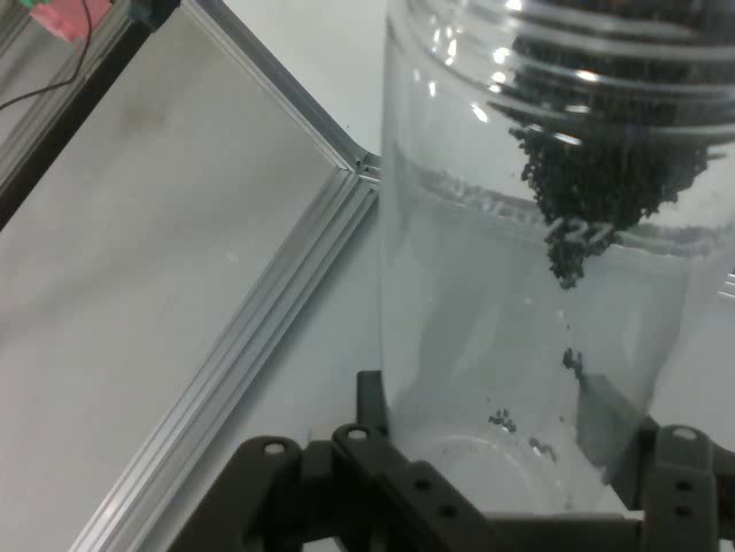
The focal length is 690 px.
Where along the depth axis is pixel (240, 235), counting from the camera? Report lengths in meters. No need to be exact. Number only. 1.28
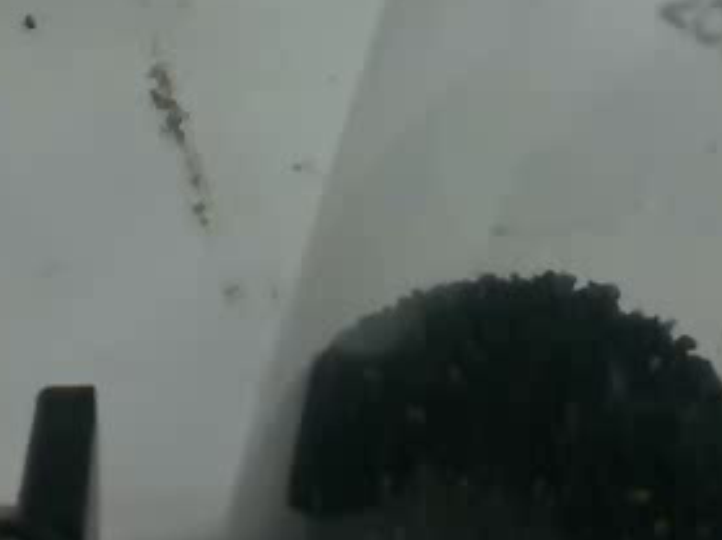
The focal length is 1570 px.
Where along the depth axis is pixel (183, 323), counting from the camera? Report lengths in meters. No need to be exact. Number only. 0.25
